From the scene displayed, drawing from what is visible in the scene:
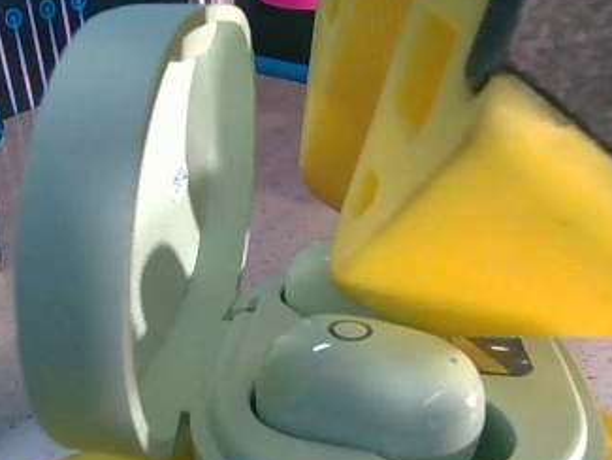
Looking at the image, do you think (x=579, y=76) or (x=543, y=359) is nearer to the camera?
(x=579, y=76)

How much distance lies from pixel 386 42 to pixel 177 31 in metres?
0.041

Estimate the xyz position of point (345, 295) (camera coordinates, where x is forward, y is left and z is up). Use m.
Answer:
(0.078, -0.004, -0.007)

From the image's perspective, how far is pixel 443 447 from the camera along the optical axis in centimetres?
6.1

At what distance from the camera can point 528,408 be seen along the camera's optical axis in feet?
0.221

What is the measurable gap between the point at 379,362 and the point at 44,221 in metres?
0.029

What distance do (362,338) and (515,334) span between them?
1.7 cm

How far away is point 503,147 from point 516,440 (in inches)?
1.12

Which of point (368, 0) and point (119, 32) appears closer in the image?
point (119, 32)

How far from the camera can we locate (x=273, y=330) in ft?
0.258

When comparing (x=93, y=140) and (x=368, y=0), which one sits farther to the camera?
(x=368, y=0)

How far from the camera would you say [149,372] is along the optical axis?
0.075 metres

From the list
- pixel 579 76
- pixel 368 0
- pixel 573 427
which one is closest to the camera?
pixel 579 76

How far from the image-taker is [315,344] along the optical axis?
6.6 centimetres

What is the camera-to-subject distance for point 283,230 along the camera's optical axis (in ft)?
1.715

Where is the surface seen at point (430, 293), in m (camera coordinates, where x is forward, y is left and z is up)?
(0.070, -0.012, -0.006)

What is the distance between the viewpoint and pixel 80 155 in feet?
0.166

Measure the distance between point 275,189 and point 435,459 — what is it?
51.6 cm

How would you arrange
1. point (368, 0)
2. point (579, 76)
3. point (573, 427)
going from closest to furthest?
point (579, 76) < point (573, 427) < point (368, 0)

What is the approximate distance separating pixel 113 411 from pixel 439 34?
39 millimetres

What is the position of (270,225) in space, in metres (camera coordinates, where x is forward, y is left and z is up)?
(0.528, 0.024, 0.004)

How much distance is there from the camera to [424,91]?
0.207ft

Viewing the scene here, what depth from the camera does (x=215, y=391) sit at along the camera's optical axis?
0.069 metres
